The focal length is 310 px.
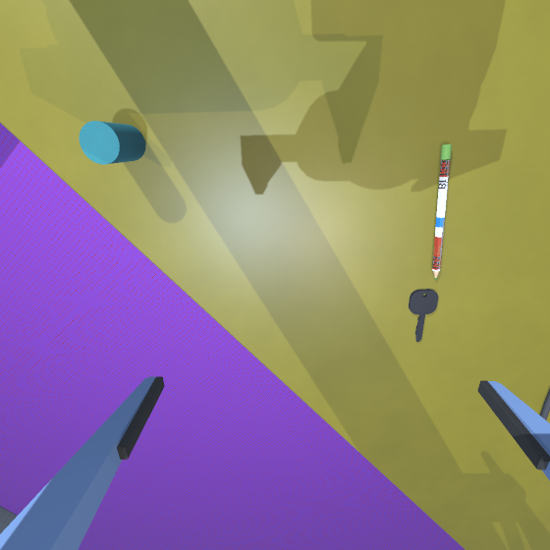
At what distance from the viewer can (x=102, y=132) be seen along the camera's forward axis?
210mm

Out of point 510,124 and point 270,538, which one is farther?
point 270,538

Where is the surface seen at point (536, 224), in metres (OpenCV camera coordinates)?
(0.224, -0.043, 0.269)

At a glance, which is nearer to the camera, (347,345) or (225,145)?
(225,145)

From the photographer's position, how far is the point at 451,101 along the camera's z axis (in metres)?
0.235

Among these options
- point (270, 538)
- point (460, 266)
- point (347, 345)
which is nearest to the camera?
point (460, 266)

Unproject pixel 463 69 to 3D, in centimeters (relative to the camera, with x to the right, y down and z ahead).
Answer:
(13.6, -14.9, 22.7)

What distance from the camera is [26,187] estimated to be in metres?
1.134

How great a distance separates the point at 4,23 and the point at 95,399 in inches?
65.37

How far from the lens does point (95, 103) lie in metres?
0.243

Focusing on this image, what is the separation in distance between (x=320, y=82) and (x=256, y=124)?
0.056 metres

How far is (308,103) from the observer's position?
23.8 cm

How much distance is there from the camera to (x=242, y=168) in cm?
25.8

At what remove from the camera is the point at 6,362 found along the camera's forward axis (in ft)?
4.762

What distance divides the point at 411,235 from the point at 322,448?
1625 millimetres

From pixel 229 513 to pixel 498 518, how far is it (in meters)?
1.862

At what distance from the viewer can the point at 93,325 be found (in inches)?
53.43
